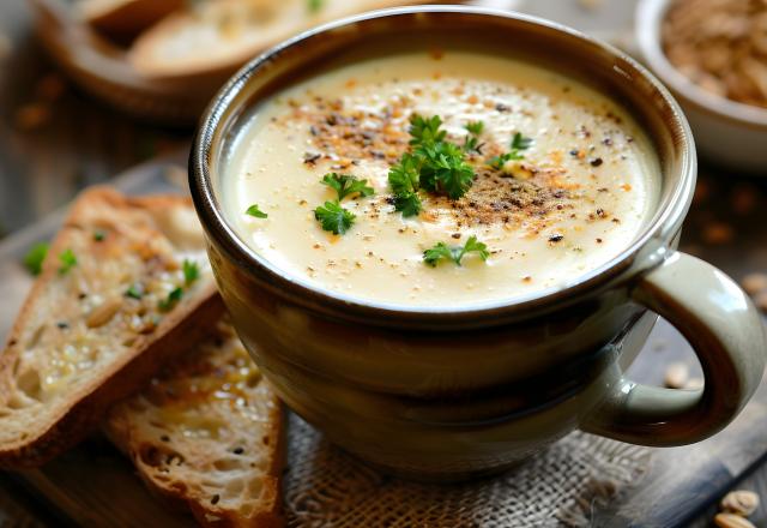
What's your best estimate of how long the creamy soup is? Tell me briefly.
At its longest, the creamy soup measures roughly 10.3 centimetres.

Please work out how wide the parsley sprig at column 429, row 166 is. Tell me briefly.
For the parsley sprig at column 429, row 166, the width is 1.7 centimetres.

